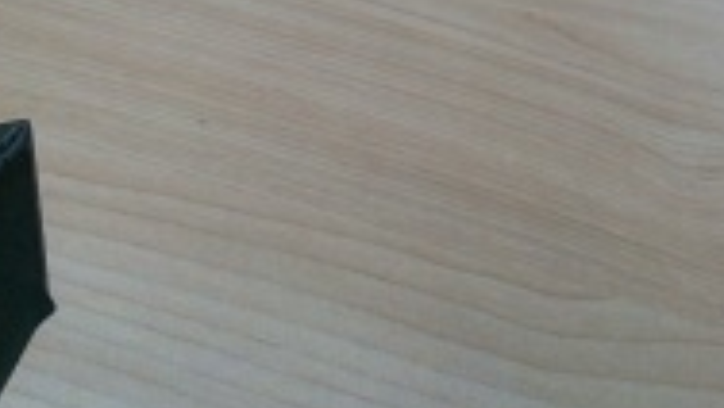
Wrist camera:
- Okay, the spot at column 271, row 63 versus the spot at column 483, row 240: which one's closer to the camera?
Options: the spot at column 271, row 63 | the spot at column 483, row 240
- the spot at column 483, row 240
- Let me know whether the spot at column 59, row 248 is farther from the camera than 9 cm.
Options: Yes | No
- Yes
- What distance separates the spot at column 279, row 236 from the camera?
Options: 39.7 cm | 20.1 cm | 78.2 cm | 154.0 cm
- 20.1 cm
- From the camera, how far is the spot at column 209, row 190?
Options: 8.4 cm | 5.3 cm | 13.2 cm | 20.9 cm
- 20.9 cm
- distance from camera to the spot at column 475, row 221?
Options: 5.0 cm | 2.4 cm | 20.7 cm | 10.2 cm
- 20.7 cm
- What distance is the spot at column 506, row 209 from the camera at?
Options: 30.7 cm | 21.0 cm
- 21.0 cm
